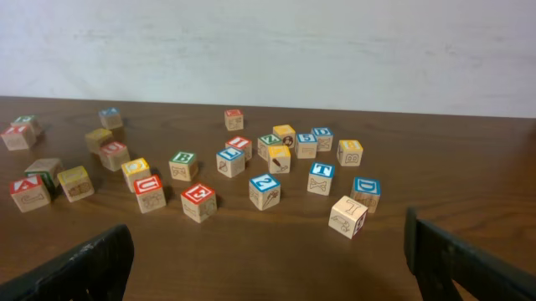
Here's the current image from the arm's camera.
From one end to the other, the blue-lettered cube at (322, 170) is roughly 39 millimetres.
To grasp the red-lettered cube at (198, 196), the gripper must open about 45 millimetres.
